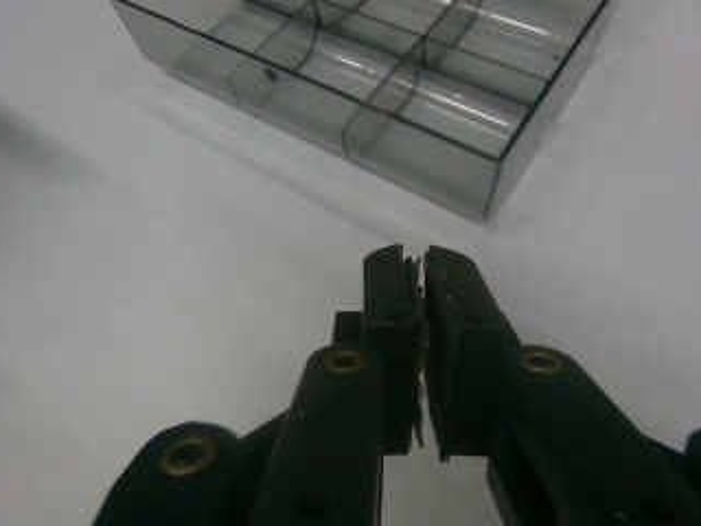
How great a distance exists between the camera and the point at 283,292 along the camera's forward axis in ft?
0.596

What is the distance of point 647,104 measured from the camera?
0.206 m

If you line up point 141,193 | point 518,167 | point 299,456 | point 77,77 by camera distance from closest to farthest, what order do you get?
1. point 299,456
2. point 518,167
3. point 141,193
4. point 77,77

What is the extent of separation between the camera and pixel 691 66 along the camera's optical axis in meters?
0.213

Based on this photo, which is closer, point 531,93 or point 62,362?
point 62,362

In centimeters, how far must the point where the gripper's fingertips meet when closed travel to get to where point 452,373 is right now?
3.9

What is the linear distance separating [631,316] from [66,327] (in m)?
0.208

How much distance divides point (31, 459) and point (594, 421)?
179 mm

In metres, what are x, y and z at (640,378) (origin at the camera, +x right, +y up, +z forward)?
(0.097, -0.038, 0.154)

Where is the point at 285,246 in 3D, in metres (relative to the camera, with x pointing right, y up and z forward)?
(-0.025, 0.007, 0.191)

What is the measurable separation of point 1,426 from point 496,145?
215 millimetres

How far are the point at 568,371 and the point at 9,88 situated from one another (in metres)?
0.295

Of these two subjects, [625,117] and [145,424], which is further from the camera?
[625,117]

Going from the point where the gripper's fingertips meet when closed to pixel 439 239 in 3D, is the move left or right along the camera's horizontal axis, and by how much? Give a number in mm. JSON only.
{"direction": "right", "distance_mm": 22}

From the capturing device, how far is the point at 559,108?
20.9cm

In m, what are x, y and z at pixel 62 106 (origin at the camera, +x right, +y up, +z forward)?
(-0.143, 0.078, 0.240)

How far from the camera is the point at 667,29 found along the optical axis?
0.739 ft

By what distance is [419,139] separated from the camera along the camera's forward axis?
159 mm

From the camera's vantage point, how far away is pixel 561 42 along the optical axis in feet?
0.739

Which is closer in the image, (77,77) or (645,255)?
(645,255)

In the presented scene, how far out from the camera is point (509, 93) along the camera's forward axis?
203 mm

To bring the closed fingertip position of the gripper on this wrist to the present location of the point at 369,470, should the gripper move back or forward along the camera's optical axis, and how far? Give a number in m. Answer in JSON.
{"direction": "back", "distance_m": 0.060}

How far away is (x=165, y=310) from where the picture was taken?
0.602 feet

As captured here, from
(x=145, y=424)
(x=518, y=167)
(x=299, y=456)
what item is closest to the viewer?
(x=299, y=456)

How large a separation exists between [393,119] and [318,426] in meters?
0.122

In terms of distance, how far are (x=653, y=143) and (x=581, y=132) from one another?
0.030 metres

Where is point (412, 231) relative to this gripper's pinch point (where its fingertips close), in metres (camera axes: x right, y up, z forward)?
(0.012, 0.019, 0.077)
